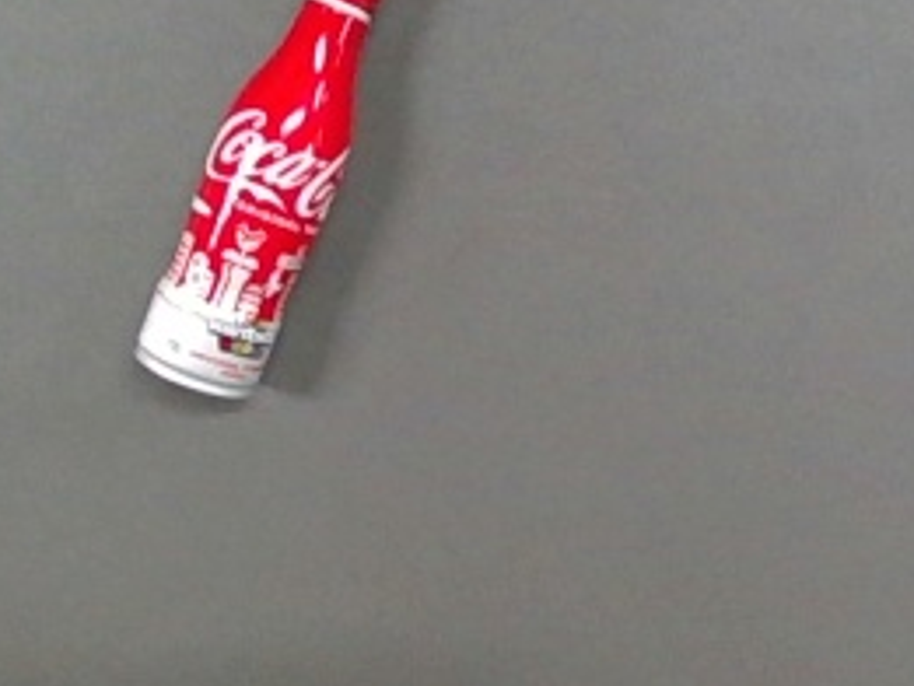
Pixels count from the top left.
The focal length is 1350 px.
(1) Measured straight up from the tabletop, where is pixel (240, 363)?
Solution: roughly 1.2 inches
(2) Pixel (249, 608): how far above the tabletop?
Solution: roughly 0.0 inches
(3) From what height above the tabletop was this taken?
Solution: roughly 23.7 inches
